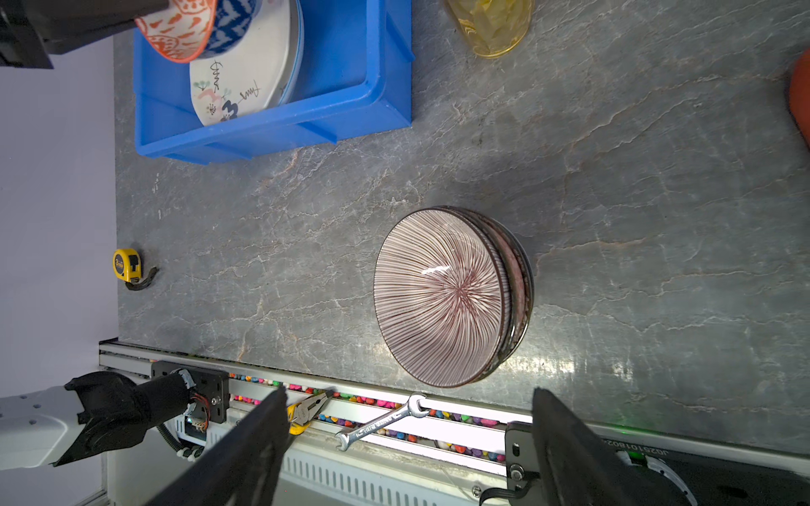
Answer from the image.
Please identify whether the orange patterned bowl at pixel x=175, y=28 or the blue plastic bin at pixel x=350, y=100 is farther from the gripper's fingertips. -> orange patterned bowl
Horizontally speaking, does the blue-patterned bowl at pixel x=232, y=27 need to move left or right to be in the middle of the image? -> right
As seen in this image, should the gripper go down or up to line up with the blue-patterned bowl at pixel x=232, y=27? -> up
